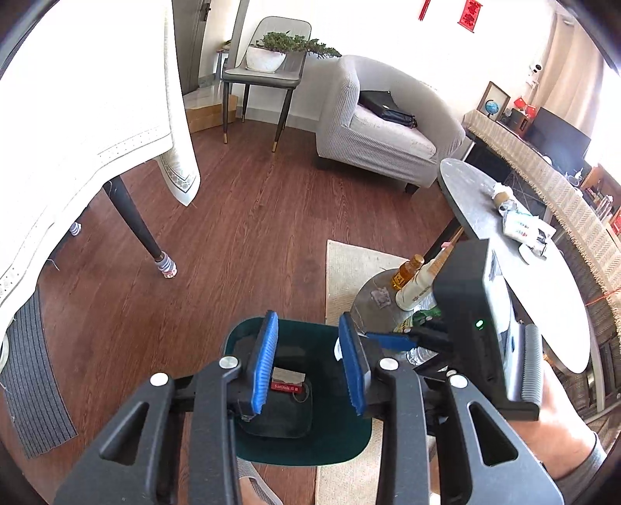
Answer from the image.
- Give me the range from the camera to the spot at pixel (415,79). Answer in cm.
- ~110.3 cm
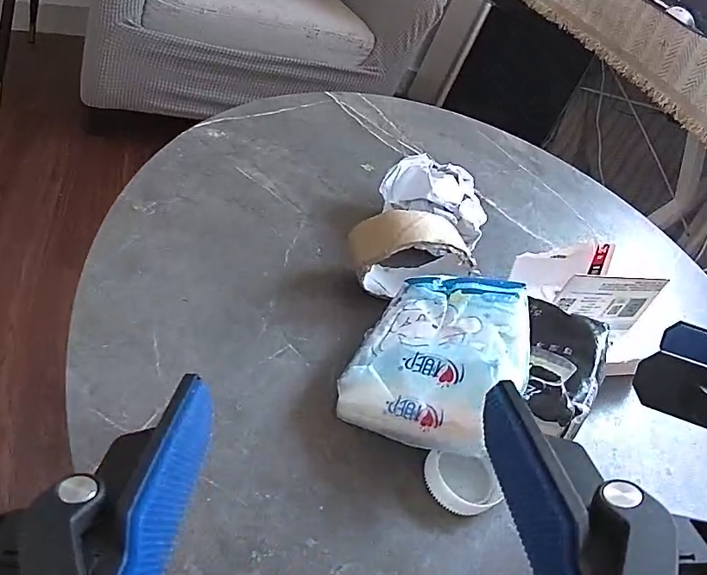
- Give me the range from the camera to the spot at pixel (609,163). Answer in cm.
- ~154.4 cm
